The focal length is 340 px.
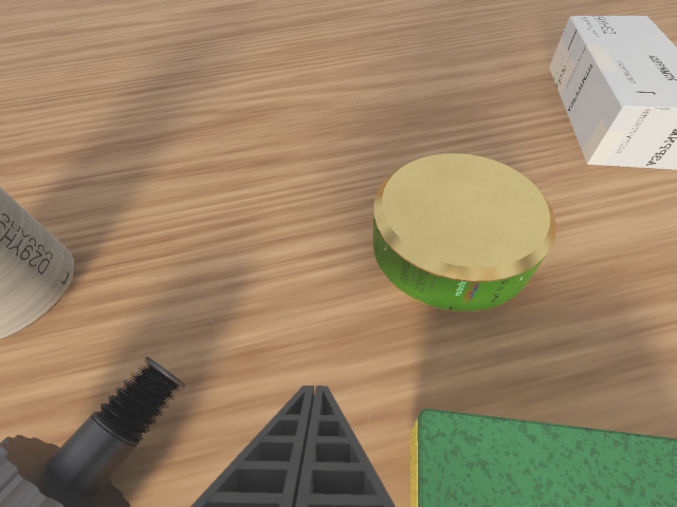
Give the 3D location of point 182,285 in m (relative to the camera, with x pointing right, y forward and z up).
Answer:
(-0.085, 0.188, -0.018)

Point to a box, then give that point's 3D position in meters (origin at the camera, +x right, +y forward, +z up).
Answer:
[619,90], at (0.168, 0.207, 0.098)

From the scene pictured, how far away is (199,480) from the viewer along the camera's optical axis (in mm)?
132

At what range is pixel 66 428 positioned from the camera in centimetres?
14.7

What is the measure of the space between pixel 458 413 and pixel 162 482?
114mm

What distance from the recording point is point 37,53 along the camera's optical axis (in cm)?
40.8

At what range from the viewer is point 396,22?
399 millimetres

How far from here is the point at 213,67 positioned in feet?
1.167

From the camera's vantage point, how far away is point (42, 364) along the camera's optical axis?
165 mm

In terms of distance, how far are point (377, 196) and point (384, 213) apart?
16 millimetres

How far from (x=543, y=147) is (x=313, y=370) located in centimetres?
21.9

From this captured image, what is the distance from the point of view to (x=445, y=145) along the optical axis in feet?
0.823

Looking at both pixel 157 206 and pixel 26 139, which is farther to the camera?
pixel 26 139

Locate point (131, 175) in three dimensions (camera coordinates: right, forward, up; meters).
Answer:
(-0.151, 0.252, 0.057)

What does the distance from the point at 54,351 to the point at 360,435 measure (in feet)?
0.503

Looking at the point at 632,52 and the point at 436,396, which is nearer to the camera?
the point at 436,396

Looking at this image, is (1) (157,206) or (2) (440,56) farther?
(2) (440,56)

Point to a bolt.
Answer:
(86,449)

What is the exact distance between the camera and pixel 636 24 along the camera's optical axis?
261mm

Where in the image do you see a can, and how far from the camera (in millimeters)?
[460,231], 154 millimeters
